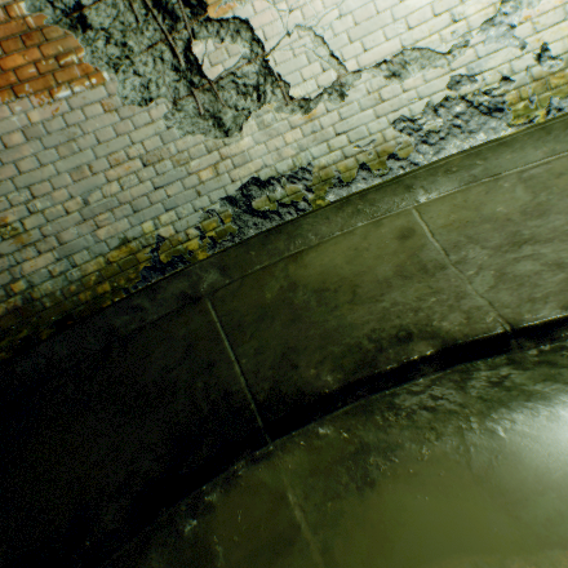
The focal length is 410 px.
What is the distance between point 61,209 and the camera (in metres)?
2.91

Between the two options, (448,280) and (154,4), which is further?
(154,4)

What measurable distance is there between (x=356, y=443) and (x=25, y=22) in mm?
3291

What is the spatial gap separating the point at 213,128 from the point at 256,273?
116 cm

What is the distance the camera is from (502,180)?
2.82 meters

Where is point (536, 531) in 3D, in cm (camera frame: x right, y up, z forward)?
(71, -69, 125)

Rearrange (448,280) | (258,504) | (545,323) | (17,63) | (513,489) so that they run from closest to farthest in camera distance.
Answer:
(513,489), (258,504), (545,323), (448,280), (17,63)

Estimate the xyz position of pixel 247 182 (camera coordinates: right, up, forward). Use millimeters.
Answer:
(-298, 819, 3231)

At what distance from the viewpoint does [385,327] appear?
2.34 m

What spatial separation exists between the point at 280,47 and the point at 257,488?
2.82 metres

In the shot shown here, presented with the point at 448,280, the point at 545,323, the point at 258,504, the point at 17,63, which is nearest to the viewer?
the point at 258,504

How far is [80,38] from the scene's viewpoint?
9.01ft

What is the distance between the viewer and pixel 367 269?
9.38 ft

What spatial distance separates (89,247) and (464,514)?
110 inches

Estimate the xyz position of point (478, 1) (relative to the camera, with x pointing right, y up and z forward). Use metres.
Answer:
(1.26, 1.84, 2.60)

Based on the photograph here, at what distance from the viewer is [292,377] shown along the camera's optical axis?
2256 millimetres

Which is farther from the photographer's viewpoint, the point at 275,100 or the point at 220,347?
the point at 275,100

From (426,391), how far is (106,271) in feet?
7.80

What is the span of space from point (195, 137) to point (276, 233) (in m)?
0.97

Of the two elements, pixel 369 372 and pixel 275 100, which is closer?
pixel 369 372

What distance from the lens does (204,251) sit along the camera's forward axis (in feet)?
10.9

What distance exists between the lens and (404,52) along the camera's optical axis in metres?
2.83

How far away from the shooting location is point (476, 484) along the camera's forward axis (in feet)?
4.74
